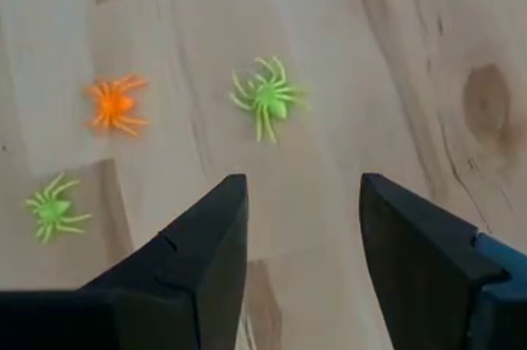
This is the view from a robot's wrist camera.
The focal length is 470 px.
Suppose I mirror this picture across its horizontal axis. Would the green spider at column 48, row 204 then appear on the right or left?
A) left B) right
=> A
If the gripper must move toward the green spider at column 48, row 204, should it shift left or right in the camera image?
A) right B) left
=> B
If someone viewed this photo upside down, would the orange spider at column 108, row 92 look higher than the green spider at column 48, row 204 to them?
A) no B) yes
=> A
